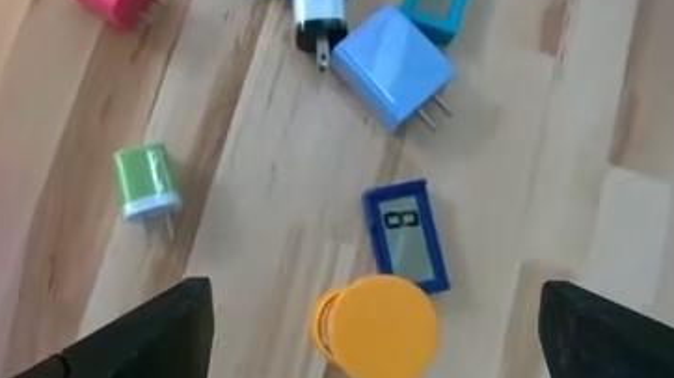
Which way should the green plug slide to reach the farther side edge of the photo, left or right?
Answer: right
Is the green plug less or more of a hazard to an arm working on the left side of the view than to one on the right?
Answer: more
